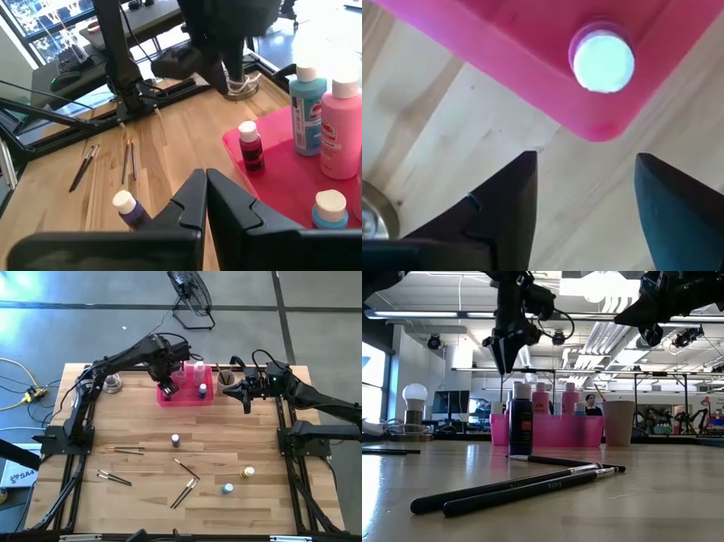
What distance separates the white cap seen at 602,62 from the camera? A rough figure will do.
15 cm
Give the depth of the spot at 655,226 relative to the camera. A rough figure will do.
9 cm
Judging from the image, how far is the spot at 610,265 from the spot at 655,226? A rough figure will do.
26 cm
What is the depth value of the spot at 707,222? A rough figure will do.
7 cm
